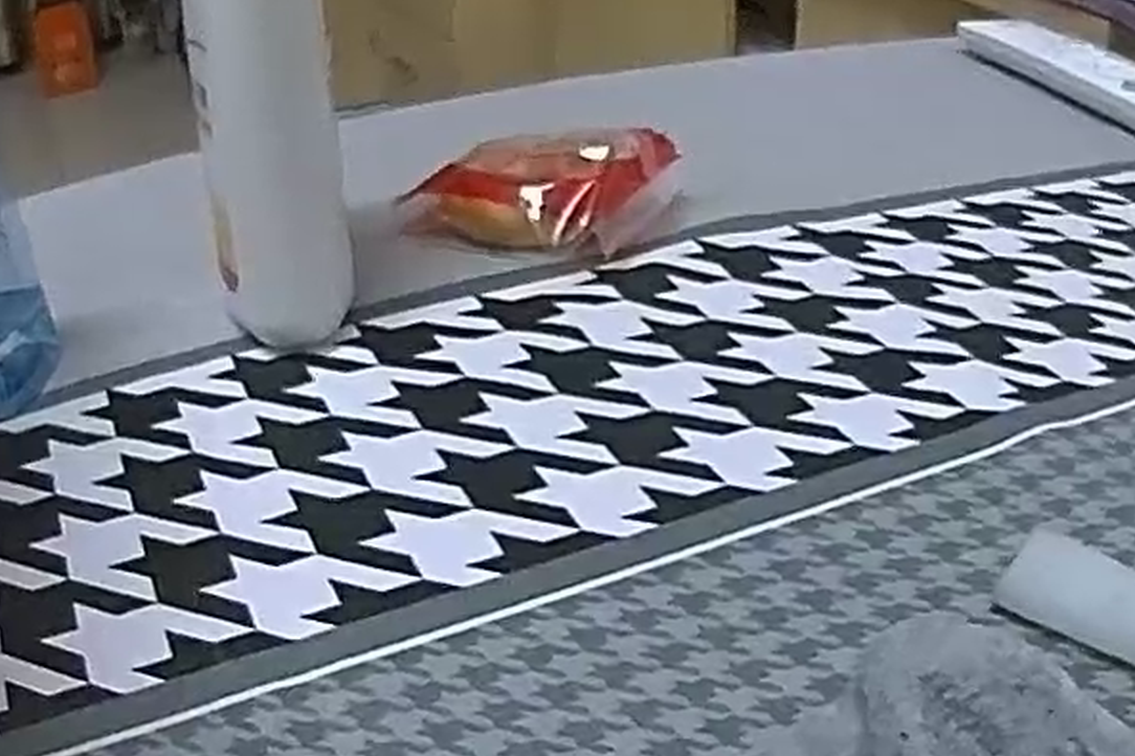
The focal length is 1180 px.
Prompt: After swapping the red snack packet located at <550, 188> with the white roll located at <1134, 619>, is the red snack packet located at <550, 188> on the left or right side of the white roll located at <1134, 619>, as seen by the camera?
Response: right

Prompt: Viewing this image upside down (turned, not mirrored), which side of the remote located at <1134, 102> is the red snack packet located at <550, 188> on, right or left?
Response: right

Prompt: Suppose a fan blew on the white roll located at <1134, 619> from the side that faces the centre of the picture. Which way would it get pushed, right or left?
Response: right

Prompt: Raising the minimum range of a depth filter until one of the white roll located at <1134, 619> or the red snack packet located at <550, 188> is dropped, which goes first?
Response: the white roll

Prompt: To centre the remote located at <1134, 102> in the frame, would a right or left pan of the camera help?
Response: right

